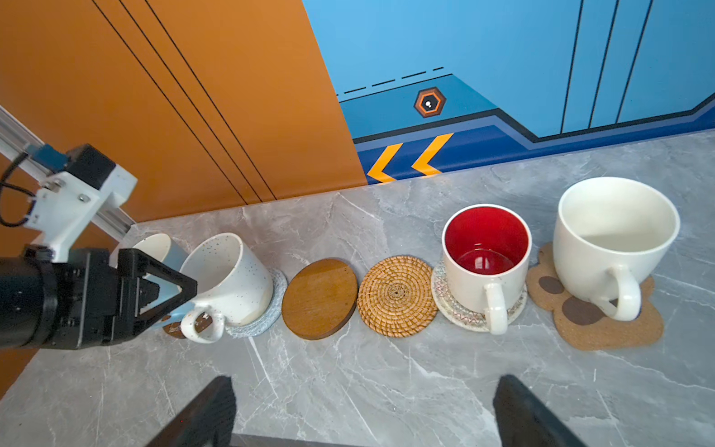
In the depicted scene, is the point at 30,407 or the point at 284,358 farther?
the point at 30,407

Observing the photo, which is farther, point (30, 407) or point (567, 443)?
point (30, 407)

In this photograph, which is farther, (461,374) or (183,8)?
(183,8)

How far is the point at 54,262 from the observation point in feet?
0.755

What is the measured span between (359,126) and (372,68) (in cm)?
9.2

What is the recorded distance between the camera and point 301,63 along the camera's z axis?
1.431 ft

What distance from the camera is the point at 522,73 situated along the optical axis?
405mm

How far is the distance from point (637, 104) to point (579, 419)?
0.404 m

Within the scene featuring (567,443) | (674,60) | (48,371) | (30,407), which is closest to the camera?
(567,443)

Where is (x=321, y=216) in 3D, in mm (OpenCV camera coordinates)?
(-63, -13, 539)

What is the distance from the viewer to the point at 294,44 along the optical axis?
41.8 centimetres

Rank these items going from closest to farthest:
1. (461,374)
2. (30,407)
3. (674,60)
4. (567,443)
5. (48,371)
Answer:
(567,443), (461,374), (674,60), (30,407), (48,371)

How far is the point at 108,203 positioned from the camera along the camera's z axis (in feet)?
0.862

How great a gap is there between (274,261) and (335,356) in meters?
0.194

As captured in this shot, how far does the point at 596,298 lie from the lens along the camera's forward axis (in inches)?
11.06

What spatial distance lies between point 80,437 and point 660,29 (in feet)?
2.859

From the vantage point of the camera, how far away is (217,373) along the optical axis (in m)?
0.409

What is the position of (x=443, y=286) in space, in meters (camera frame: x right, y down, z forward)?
(0.105, 0.071, 0.367)

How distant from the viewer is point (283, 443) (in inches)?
13.00

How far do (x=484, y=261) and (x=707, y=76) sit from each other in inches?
14.74

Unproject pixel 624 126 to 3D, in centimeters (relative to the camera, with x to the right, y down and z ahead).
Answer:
(39.8, -13.5, 43.7)

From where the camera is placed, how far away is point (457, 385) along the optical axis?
1.014 feet

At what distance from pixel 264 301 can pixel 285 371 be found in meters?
0.091
